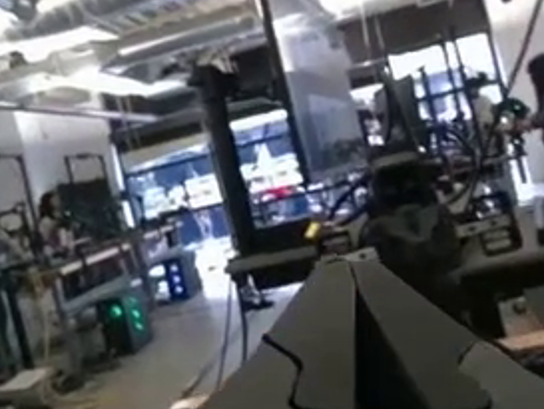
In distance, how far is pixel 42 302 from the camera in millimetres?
4352

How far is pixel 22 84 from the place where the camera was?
17.111ft

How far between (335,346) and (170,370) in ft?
13.757

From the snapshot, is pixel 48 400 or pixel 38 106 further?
pixel 38 106

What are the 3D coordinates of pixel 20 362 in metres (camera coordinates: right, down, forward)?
(-1.658, 1.037, 4.352)

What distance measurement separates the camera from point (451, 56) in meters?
5.119

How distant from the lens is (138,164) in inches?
213.57

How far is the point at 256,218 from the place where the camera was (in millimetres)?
1286

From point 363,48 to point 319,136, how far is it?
13.668 ft

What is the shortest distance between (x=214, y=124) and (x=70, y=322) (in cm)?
346.8

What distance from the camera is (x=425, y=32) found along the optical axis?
5.175 meters

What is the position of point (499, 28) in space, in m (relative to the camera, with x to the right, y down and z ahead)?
(1.839, -1.421, 5.095)

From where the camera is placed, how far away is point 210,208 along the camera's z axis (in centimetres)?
552.6

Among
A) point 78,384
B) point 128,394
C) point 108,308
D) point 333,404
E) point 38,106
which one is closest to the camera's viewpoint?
point 333,404

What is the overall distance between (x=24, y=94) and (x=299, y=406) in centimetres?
564.0

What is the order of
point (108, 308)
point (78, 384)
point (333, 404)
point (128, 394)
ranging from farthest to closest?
point (108, 308), point (78, 384), point (128, 394), point (333, 404)

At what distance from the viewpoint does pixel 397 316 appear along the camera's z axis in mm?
82

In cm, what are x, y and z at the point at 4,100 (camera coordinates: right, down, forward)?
(-214.4, -83.7, 521.3)

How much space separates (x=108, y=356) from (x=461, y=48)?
3609 millimetres

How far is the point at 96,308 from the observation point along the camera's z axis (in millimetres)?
4817

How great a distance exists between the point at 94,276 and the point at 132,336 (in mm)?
553

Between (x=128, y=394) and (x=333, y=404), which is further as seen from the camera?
(x=128, y=394)

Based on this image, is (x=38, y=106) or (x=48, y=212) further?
(x=38, y=106)
